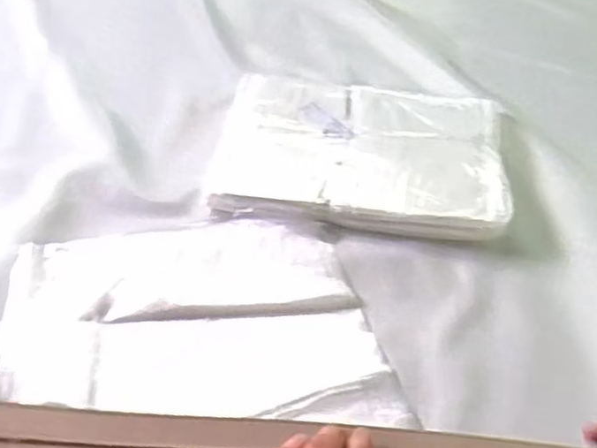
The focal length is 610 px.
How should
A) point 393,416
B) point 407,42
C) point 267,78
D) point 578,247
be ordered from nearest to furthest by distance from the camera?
point 393,416 < point 578,247 < point 267,78 < point 407,42

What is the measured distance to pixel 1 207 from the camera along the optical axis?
668mm

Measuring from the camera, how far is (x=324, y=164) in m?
0.677

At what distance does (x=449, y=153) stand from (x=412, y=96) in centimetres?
11.0

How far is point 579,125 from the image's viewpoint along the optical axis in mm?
862

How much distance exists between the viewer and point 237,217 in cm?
66.1

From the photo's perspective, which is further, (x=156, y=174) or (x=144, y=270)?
(x=156, y=174)

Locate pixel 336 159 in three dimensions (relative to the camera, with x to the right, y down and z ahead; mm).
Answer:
(42, -72, 682)

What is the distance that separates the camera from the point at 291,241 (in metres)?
0.645

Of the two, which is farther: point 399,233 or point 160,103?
point 160,103

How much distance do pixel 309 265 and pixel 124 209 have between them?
0.213 metres

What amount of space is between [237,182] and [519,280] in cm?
31.6

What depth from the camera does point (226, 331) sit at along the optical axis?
592mm

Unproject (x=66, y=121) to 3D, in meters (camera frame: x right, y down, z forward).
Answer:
(-0.288, -0.127, 0.757)

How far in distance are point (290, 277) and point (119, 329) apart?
0.569ft

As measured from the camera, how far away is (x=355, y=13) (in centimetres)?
90.8

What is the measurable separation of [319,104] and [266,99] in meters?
0.065

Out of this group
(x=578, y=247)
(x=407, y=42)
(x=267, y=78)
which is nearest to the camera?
(x=578, y=247)

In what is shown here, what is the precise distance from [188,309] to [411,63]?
477mm

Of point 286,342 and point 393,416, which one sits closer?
point 393,416

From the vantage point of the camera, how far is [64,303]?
582 mm

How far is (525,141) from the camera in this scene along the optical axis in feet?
2.404

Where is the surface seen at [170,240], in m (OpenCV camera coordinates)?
(-0.135, 0.018, 0.642)
